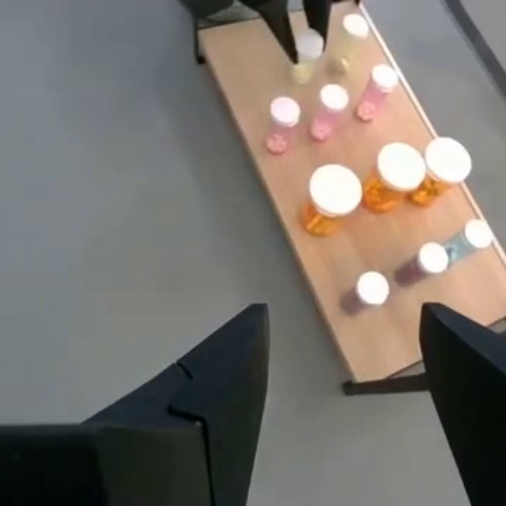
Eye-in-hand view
What horizontal-and-vertical displacement aligns the gripper with the bottle at x=385, y=78 (millimetres)?
=> right 61, then up 61
Say the depth of the bottle at x=385, y=78. Give it in millimetres.
=> 430
